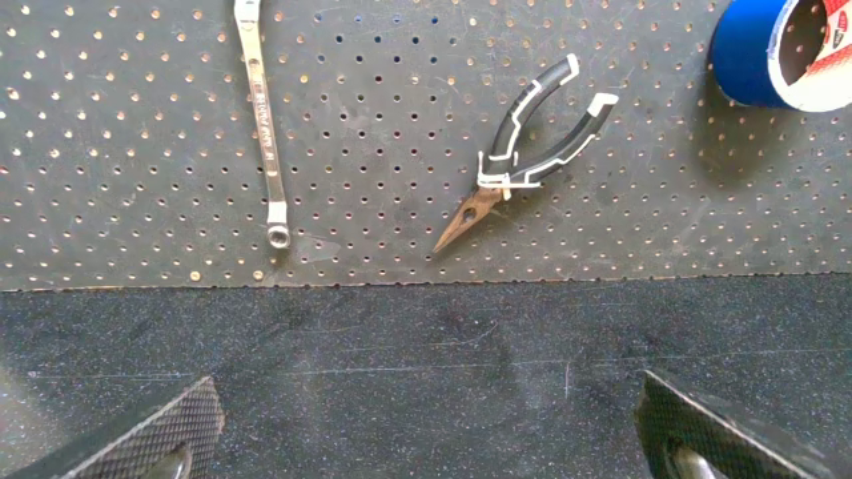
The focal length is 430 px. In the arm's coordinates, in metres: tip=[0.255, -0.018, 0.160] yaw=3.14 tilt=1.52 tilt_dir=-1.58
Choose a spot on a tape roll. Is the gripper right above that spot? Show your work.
Tape roll: pixel (762, 55)
Going straight down, the gripper lands: below the picture
Error right in the picture ≈ 0.205 m
Error up in the picture ≈ 0.247 m
Picture right, in the arm's axes = (cos(yaw), sin(yaw)) = (cos(3.14), sin(3.14)) = (-1.000, 0.002)
Picture up, in the arm's axes = (-sin(yaw), cos(yaw)) = (-0.002, -1.000)
Move = error right · picture right + error up · picture up = 0.205 · (-1.000, 0.002) + 0.247 · (-0.002, -1.000) = (-0.205, -0.247) m
New position = tip + move = (0.255, -0.018) + (-0.205, -0.247) = (0.050, -0.265) m
Distance to move = √((-0.205)² + (-0.247)²) = 0.321 m
Lined up (within 0.02 m)? 0.321 ≥ 0.02, so no
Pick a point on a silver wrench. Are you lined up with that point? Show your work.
Silver wrench: pixel (253, 55)
Going straight down, the gripper lands: below the picture
Error right in the picture ≈ -0.120 m
Error up in the picture ≈ 0.222 m
Picture right, in the arm's axes = (cos(yaw), sin(yaw)) = (cos(3.14), sin(3.14)) = (-1.000, 0.002)
Picture up, in the arm's axes = (-sin(yaw), cos(yaw)) = (-0.002, -1.000)
Move = error right · picture right + error up · picture up = -0.120 · (-1.000, 0.002) + 0.222 · (-0.002, -1.000) = (0.120, -0.222) m
New position = tip + move = (0.255, -0.018) + (0.120, -0.222) = (0.375, -0.240) m
Distance to move = √(0.120² + (-0.222)²) = 0.252 m
Lined up (within 0.02 m)? 0.252 ≥ 0.02, so no
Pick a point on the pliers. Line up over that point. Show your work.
Pliers: pixel (501, 177)
Going straight down, the gripper lands: below the picture
Error right in the picture ≈ 0.047 m
Error up in the picture ≈ 0.226 m
Picture right, in the arm's axes = (cos(yaw), sin(yaw)) = (cos(3.14), sin(3.14)) = (-1.000, 0.002)
Picture up, in the arm's axes = (-sin(yaw), cos(yaw)) = (-0.002, -1.000)
Move = error right · picture right + error up · picture up = 0.047 · (-1.000, 0.002) + 0.226 · (-0.002, -1.000) = (-0.047, -0.226) m
New position = tip + move = (0.255, -0.018) + (-0.047, -0.226) = (0.208, -0.244) m
Distance to move = √((-0.047)² + (-0.226)²) = 0.231 m
Lined up before moving (within 0.02 m)? 0.231 ≥ 0.02, so no
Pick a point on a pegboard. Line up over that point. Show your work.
Pegboard: pixel (702, 192)
Going straight down, the gripper lands: below the picture
Error right in the picture ≈ 0.226 m
Error up in the picture ≈ 0.283 m
Picture right, in the arm's axes = (cos(yaw), sin(yaw)) = (cos(3.14), sin(3.14)) = (-1.000, 0.002)
Picture up, in the arm's axes = (-sin(yaw), cos(yaw)) = (-0.002, -1.000)
Move = error right · picture right + error up · picture up = 0.226 · (-1.000, 0.002) + 0.283 · (-0.002, -1.000) = (-0.227, -0.283) m
New position = tip + move = (0.255, -0.018) + (-0.227, -0.283) = (0.028, -0.301) m
Distance to move = √((-0.227)² + (-0.283)²) = 0.363 m
Lined up before moving (within 0.02 m)? 0.363 ≥ 0.02, so no
